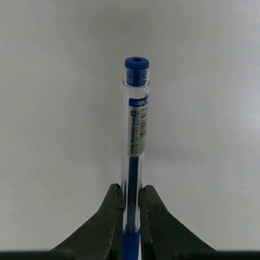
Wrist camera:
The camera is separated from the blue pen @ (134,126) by 5.0 in.
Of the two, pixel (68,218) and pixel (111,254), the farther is pixel (68,218).
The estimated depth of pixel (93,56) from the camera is 7.5 in.
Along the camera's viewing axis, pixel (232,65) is 7.0 in out.
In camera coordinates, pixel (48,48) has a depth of 7.6 in.
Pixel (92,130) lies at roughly 8.5 in from the camera.
